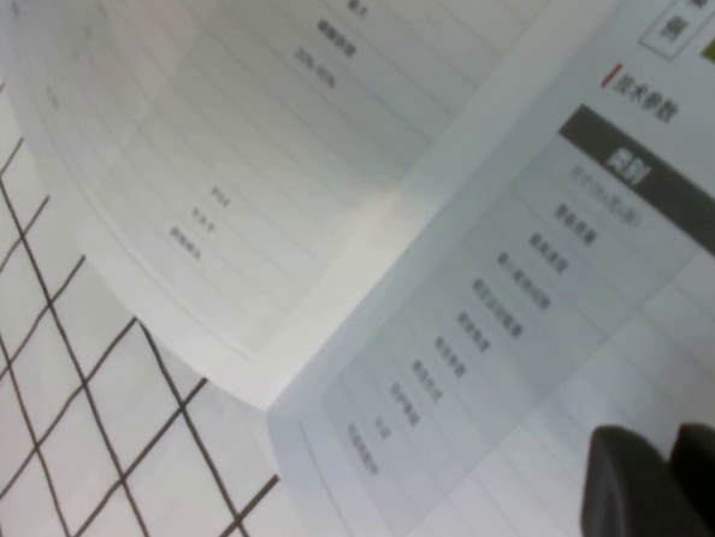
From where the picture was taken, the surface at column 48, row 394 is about 33 cm away.
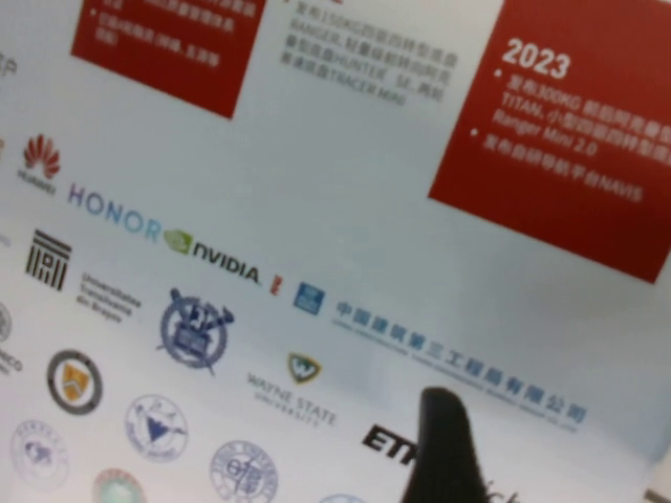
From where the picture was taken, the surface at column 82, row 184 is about 17 cm away.
